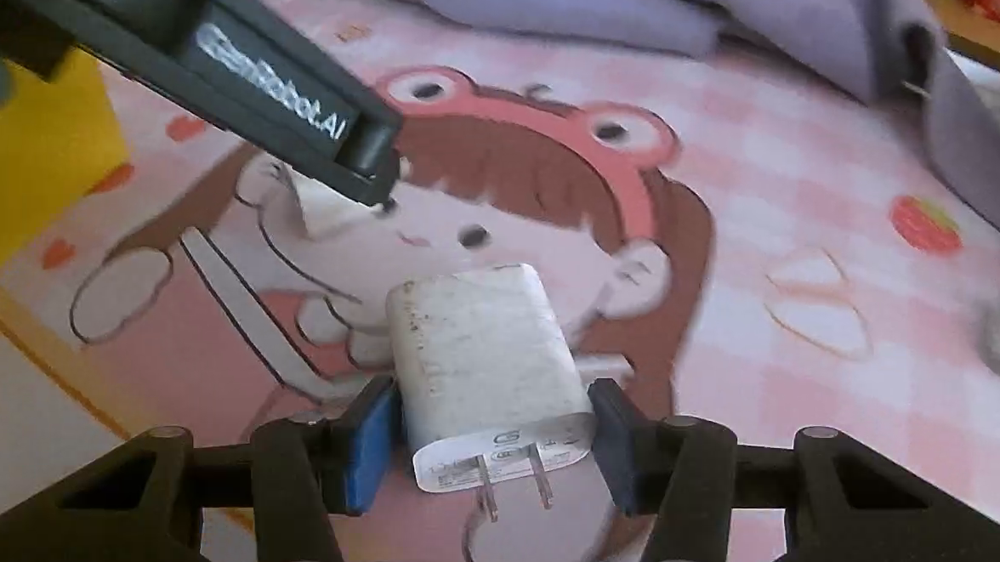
Question: quick one: x, y, z of the larger white charger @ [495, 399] from the camera in millimetres? axes x right, y down, z forward.
Answer: 1, 31, 125

